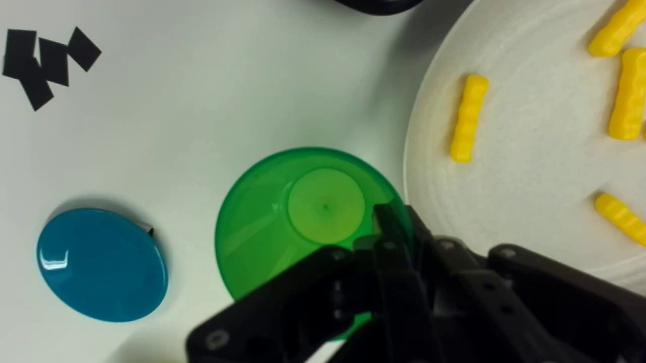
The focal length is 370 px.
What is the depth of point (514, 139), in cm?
23.9
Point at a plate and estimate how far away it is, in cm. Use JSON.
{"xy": [535, 201], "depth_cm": 25.2}
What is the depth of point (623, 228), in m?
0.243
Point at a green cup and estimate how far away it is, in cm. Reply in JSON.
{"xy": [262, 227], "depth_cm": 18.7}
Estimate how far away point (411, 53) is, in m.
0.226
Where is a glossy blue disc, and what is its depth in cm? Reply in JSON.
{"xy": [101, 264], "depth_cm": 27.8}
